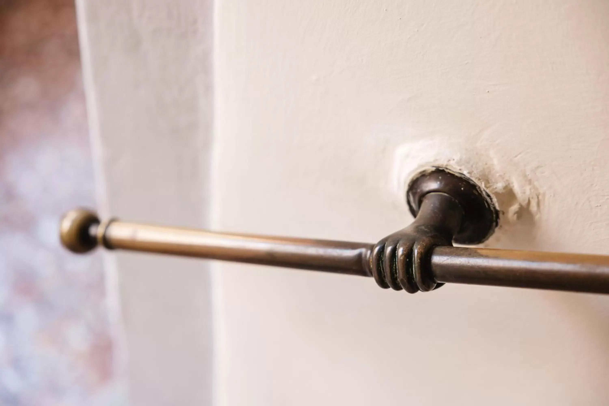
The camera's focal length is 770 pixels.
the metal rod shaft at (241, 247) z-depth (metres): 0.52
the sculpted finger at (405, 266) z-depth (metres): 0.44
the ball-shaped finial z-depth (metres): 0.57
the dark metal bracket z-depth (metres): 0.46
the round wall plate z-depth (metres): 0.49
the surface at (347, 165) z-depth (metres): 0.55
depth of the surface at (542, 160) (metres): 0.47
